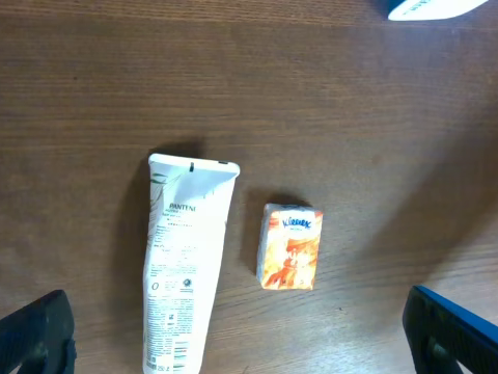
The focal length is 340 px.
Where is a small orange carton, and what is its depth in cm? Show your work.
Position in the image: (289, 246)
Opposite edges: (284, 289), (294, 205)
Apparent span = √((294 - 284)² + (289 - 205)²) = 85 px
True span ≈ 7.7 cm
Depth = focal length × true span / apparent span = 340 × 7.7 / 85 = 30.8 cm
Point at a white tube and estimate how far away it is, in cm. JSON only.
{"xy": [184, 259], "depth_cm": 27.2}
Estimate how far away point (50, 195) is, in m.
0.27
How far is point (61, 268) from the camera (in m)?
0.28
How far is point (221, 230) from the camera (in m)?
0.28
